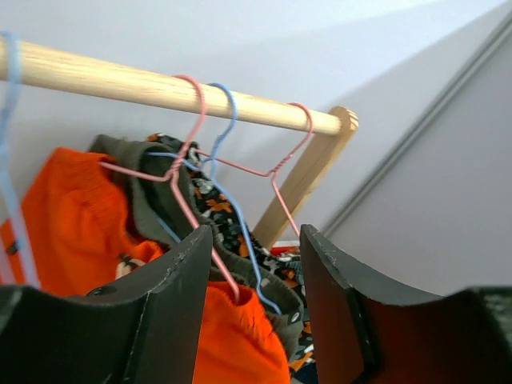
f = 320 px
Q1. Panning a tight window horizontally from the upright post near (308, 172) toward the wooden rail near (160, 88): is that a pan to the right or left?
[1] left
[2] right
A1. [1] left

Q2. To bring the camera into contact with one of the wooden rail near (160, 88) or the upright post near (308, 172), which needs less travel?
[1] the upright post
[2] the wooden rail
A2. [2] the wooden rail

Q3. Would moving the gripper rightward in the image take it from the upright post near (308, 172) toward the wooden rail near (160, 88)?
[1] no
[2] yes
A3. [1] no

